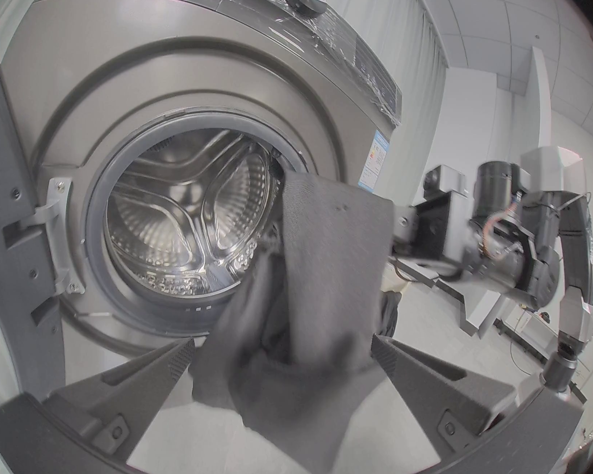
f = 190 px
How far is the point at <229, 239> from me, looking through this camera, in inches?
About 22.2 in
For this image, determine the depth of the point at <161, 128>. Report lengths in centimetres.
About 13.4 cm
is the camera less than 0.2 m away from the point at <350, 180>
No
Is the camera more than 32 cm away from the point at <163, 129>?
No
